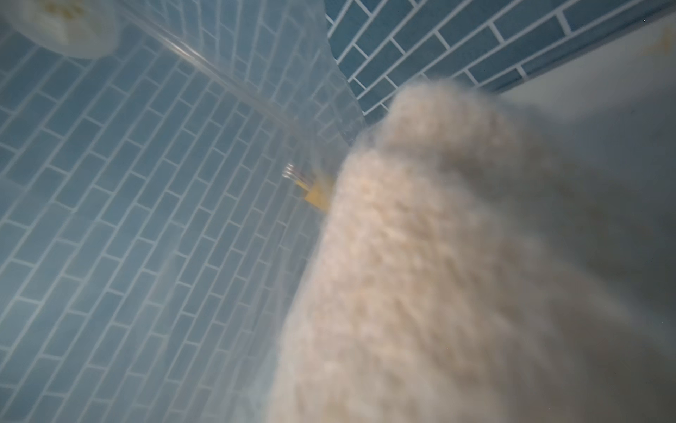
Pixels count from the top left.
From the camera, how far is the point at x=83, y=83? 554 millimetres.
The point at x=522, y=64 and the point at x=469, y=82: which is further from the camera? The point at x=469, y=82.
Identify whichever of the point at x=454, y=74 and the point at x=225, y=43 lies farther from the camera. The point at x=225, y=43.
